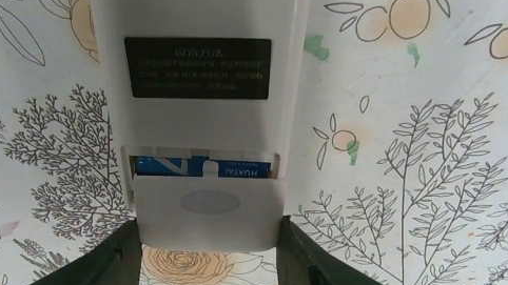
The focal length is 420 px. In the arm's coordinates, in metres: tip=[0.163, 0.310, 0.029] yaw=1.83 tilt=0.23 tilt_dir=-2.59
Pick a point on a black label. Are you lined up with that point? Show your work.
Black label: at (198, 67)
Spot straight below the gripper: (210, 229)
Error right in the picture: about -0.002 m
Error up in the picture: about 0.063 m
Picture right, in the arm's axes = (cos(yaw), sin(yaw)) = (cos(1.83), sin(1.83)) = (-0.256, 0.967)
Picture up, in the arm's axes = (-sin(yaw), cos(yaw)) = (-0.967, -0.256)
Move = error right * picture right + error up * picture up = -0.002 * (-0.256, 0.967) + 0.063 * (-0.967, -0.256) = (-0.060, -0.018) m
Target = tip + move = (0.163, 0.310) + (-0.060, -0.018) = (0.103, 0.292) m
Length of the move = sqrt((-0.060)^2 + (-0.018)^2) = 0.063 m
Lined up (within 0.02 m)? 0.063 >= 0.02, so no
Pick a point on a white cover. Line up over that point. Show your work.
White cover: at (209, 208)
Spot straight below the gripper: (210, 229)
Error right in the picture: about 0.000 m
Error up in the picture: about 0.016 m
Picture right, in the arm's axes = (cos(yaw), sin(yaw)) = (cos(1.83), sin(1.83)) = (-0.256, 0.967)
Picture up, in the arm's axes = (-sin(yaw), cos(yaw)) = (-0.967, -0.256)
Move = error right * picture right + error up * picture up = 0.000 * (-0.256, 0.967) + 0.016 * (-0.967, -0.256) = (-0.015, -0.004) m
Target = tip + move = (0.163, 0.310) + (-0.015, -0.004) = (0.148, 0.306) m
Length of the move = sqrt((-0.015)^2 + (-0.004)^2) = 0.016 m
Lined up already (within 0.02 m)? 0.016 < 0.02, so yes
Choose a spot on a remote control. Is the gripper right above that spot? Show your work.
Remote control: at (193, 3)
Spot straight below the gripper: (210, 229)
Error right in the picture: about -0.003 m
Error up in the picture: about 0.078 m
Picture right, in the arm's axes = (cos(yaw), sin(yaw)) = (cos(1.83), sin(1.83)) = (-0.256, 0.967)
Picture up, in the arm's axes = (-sin(yaw), cos(yaw)) = (-0.967, -0.256)
Move = error right * picture right + error up * picture up = -0.003 * (-0.256, 0.967) + 0.078 * (-0.967, -0.256) = (-0.075, -0.023) m
Target = tip + move = (0.163, 0.310) + (-0.075, -0.023) = (0.088, 0.287) m
Length of the move = sqrt((-0.075)^2 + (-0.023)^2) = 0.078 m
Lined up (within 0.02 m)? 0.078 >= 0.02, so no
